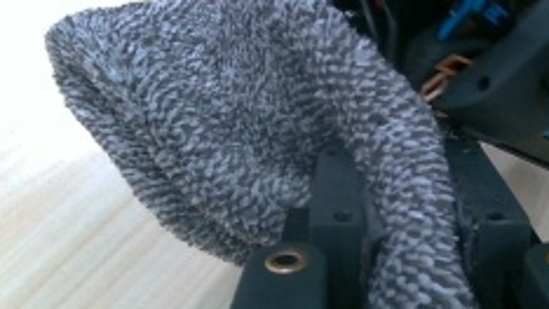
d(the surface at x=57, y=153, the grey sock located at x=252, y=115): 19 cm
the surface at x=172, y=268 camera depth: 22 cm
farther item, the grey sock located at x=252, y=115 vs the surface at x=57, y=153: the surface at x=57, y=153
